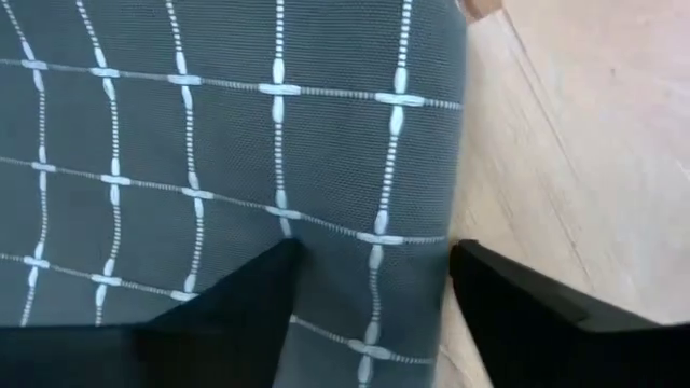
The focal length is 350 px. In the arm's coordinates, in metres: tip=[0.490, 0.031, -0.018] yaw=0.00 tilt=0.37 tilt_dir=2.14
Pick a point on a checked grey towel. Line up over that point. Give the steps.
Checked grey towel: pixel (223, 125)
Going straight down, the gripper lands at: (378, 253)
Error right in the picture ≈ -0.045 m
Error up in the picture ≈ 0.040 m
Picture right, in the arm's axes = (cos(yaw), sin(yaw)) = (cos(0.00), sin(0.00)) = (1.000, 0.000)
Picture up, in the arm's axes = (-sin(yaw), cos(yaw)) = (0.000, 1.000)
Move = error right * picture right + error up * picture up = -0.045 * (1.000, 0.000) + 0.040 * (0.000, 1.000) = (-0.045, 0.040) m
New position = tip + move = (0.490, 0.031) + (-0.045, 0.040) = (0.445, 0.071) m
Length of the move = sqrt((-0.045)^2 + 0.040^2) = 0.060 m
Already lined up (within 0.02 m)? 0.060 >= 0.02, so no
